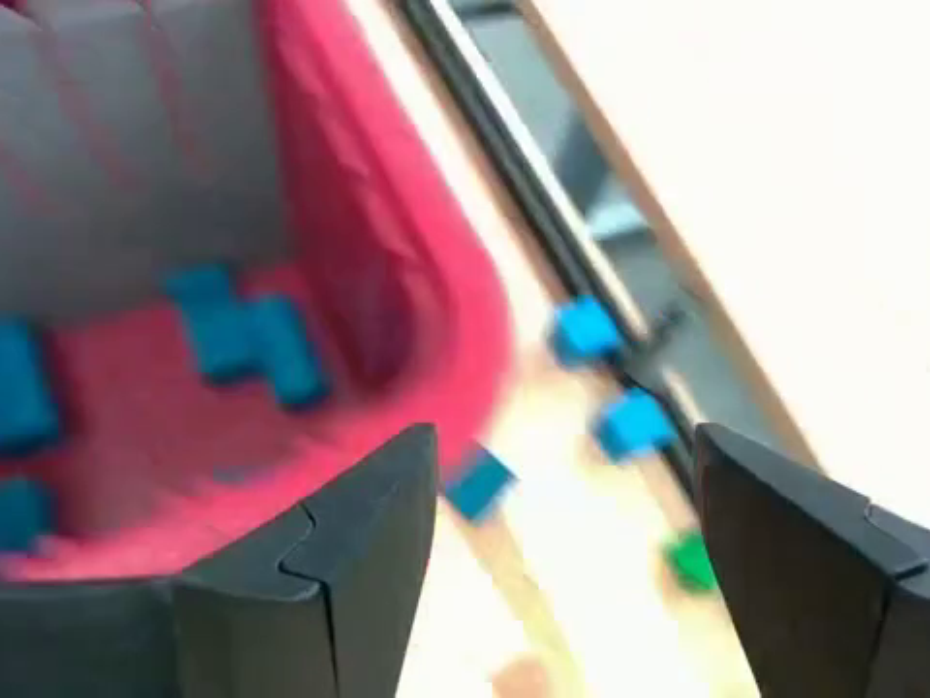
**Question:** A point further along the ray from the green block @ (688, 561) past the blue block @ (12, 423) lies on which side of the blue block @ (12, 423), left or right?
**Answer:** left

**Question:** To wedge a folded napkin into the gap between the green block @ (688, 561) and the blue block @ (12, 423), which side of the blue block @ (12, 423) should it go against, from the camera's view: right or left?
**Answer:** right

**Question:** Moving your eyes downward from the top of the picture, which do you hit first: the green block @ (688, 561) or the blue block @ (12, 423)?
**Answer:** the blue block

